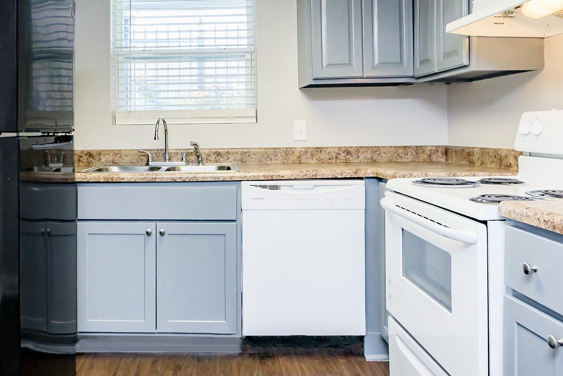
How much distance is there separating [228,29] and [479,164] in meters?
1.65

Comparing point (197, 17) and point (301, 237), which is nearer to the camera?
point (301, 237)

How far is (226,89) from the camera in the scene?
304 cm

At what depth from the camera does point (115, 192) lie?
2.38 metres

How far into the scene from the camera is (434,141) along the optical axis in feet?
10.4

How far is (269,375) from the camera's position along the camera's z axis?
92.5 inches

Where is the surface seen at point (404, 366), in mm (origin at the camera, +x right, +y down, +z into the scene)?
(468, 686, 2028)

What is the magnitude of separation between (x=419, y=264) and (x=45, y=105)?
141 centimetres

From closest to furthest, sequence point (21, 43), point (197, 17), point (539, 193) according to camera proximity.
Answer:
1. point (21, 43)
2. point (539, 193)
3. point (197, 17)

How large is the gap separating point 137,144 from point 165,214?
2.59ft

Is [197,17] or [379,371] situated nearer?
[379,371]

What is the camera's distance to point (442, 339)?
65.8 inches

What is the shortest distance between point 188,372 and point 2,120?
150 cm

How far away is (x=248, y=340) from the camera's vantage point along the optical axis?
2.65 m

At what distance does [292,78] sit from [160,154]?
94cm

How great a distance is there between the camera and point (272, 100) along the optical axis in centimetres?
306

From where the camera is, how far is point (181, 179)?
239cm

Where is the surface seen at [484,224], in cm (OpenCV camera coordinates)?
(56, 10, 143)

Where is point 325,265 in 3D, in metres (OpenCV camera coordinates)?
(0.20, 0.37, 2.48)

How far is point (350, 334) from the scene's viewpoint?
8.40 feet

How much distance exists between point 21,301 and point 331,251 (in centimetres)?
144

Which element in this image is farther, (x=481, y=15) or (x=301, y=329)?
(x=301, y=329)

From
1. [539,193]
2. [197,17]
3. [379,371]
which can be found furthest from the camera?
[197,17]
